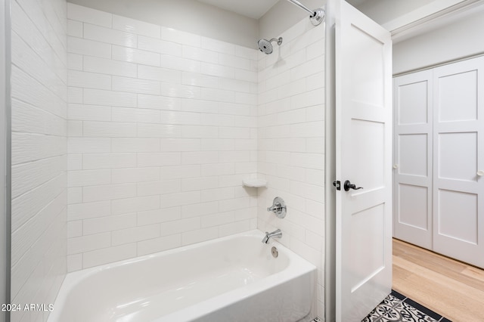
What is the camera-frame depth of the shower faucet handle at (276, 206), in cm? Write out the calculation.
Edges: (268, 207), (284, 217)
True size across the line of sight ≈ 16.5 cm
Size in the image = √((284 - 268)² + (217 - 207)²) = 19 px
Focal length ≈ 210 px
Distance = focal length · true size / size in the image = 210 · 16.5 / 19 = 182.4 cm
